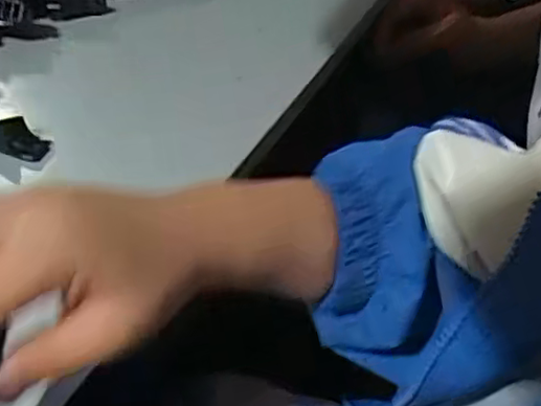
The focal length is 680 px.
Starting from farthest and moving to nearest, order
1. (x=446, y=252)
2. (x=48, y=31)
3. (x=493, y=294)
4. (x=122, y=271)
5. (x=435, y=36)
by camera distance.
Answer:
(x=435, y=36) → (x=48, y=31) → (x=446, y=252) → (x=493, y=294) → (x=122, y=271)

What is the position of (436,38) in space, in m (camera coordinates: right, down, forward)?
(0.137, -0.135, 0.558)

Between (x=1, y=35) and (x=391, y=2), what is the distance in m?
0.290

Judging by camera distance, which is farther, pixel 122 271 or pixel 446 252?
pixel 446 252

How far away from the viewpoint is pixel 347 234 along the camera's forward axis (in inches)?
10.50

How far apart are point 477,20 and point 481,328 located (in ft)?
1.316

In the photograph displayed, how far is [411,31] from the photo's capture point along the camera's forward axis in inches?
21.45

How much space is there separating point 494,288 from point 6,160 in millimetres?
256

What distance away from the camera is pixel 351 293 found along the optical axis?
0.280 metres

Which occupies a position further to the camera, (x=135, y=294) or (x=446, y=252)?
(x=446, y=252)

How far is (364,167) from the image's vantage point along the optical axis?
284mm

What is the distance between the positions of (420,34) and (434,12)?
0.070ft

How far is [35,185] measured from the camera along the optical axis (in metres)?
0.214

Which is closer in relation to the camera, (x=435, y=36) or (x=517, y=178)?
(x=517, y=178)

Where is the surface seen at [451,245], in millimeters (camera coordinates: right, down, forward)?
(68, 16, 256)

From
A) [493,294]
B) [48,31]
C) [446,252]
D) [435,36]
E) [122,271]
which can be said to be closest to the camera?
[122,271]

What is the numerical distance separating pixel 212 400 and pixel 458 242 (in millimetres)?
233

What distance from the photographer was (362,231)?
0.268 meters

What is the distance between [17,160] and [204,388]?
187 millimetres

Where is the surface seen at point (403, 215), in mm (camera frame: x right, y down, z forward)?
(52, 5, 265)

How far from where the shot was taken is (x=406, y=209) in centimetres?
26.4

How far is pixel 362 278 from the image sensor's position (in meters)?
0.272

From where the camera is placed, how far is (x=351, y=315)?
28.9cm
